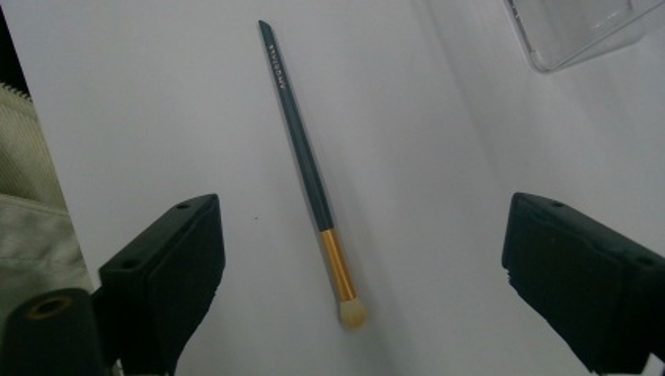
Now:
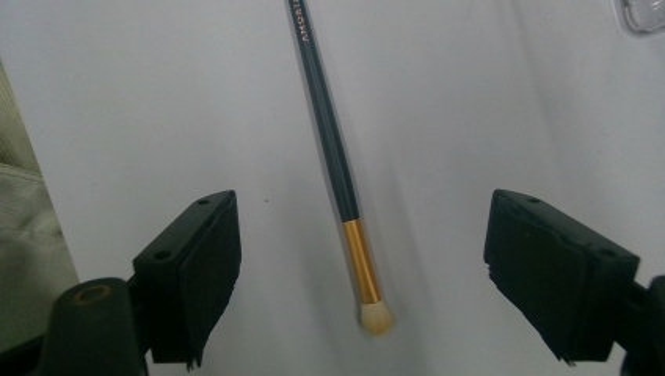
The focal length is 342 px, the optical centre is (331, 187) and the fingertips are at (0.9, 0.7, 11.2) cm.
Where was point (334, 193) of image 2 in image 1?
[312, 207]
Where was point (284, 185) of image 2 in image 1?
[269, 204]
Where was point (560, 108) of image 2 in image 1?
[493, 130]
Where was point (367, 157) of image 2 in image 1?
[338, 177]
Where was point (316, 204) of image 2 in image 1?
[296, 218]
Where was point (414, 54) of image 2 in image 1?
[372, 93]
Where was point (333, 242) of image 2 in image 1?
[313, 249]
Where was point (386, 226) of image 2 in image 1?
[357, 234]
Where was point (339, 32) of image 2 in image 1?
[310, 80]
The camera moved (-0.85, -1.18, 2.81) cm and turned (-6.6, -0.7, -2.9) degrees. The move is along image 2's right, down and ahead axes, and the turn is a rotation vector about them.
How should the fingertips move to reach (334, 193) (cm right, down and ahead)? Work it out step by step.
Same point in image 1: (312, 207)
Lens distortion: small
Corrected for the turn = (312, 207) rotated by (6.6, 0.7, 2.9) degrees = (316, 167)
Disparity in y = 167 - 193 = -26 px
Pixels from centre = 167 - 187 = -20 px
Depth = (focal length * move down - pixels from centre * move ahead) / disparity = (342 * (-1.18) - (-20) * 2.81) / (-26) = (-403.56 - (-56.2)) / (-26) = -347.36 / (-26) = 13.4 cm
Right of the camera = (x - centre x) * depth / focal length = (334 - 331) * 13.4 / 342 = 0.1 cm
Down from the camera = (y - centre y) * depth / focal length = (193 - 187) * 13.4 / 342 = 0.2 cm
From the fingertips = (right, down, depth) - fingertips = (0.1, 0.2, 13.4) - (0.9, 0.7, 11.2) = (-0.8, -0.5, 2.2) cm
Is that point where the fingertips would close? no
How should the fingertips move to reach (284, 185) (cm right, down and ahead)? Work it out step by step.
Same point in image 1: (269, 204)
Lens distortion: small
Corrected for the turn = (269, 204) rotated by (6.6, 0.7, 2.9) degrees = (273, 162)
Disparity in y = 162 - 185 = -23 px
Pixels from centre = 162 - 187 = -25 px
Depth = (focal length * move down - pixels from centre * move ahead) / disparity = (342 * (-1.18) - (-25) * 2.81) / (-23) = (-403.56 - (-70.25)) / (-23) = -333.31 / (-23) = 14.5 cm
Right of the camera = (x - centre x) * depth / focal length = (284 - 331) * 14.5 / 342 = -2.0 cm
Down from the camera = (y - centre y) * depth / focal length = (185 - 187) * 14.5 / 342 = -0.1 cm
From the fingertips = (right, down, depth) - fingertips = (-2.0, -0.1, 14.5) - (0.9, 0.7, 11.2) = (-2.9, -0.8, 3.3) cm
Is that point where the fingertips would close? no
